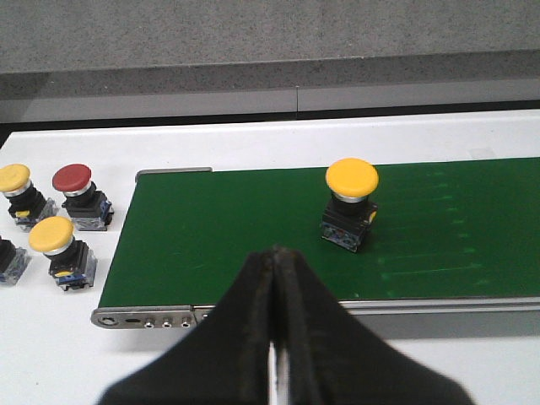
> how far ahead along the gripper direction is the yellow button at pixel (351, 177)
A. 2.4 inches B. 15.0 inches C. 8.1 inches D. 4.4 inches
C
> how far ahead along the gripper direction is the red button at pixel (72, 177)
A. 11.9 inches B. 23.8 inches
A
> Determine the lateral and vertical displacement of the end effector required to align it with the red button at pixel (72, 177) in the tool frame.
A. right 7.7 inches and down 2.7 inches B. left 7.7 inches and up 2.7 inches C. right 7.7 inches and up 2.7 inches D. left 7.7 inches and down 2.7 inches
D
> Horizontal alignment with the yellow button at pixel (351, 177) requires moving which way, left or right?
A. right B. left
A
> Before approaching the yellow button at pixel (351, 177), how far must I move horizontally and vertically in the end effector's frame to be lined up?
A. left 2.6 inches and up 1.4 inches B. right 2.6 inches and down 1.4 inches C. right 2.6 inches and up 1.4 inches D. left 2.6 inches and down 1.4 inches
B
